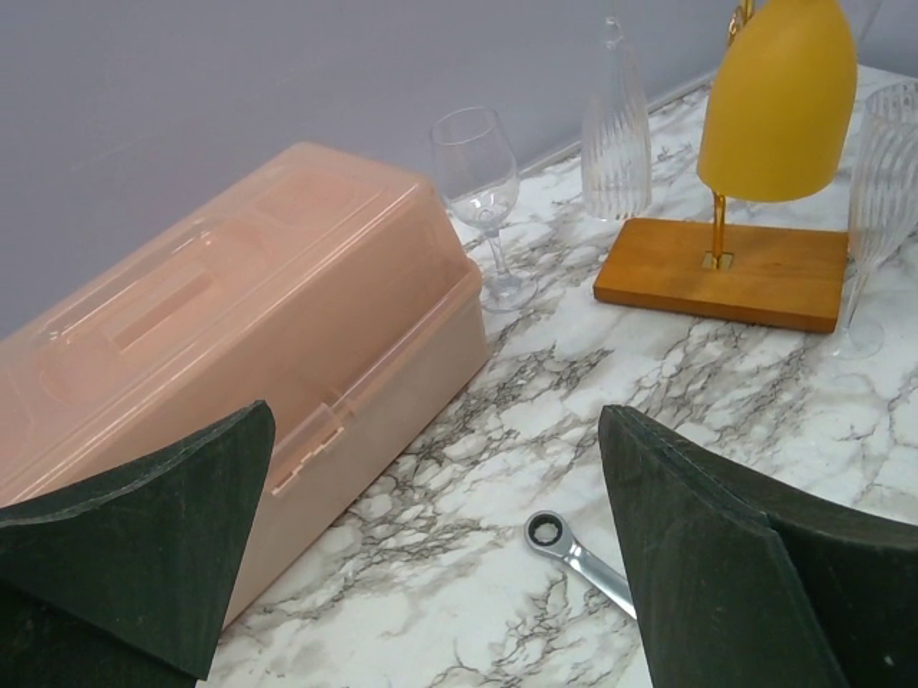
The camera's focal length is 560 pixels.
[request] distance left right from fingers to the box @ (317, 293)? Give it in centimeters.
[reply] Left 9.3cm
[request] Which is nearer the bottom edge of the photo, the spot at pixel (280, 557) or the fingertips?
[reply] The spot at pixel (280, 557)
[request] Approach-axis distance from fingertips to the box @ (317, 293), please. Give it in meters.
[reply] About 0.195m
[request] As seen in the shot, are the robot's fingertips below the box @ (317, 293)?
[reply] Yes
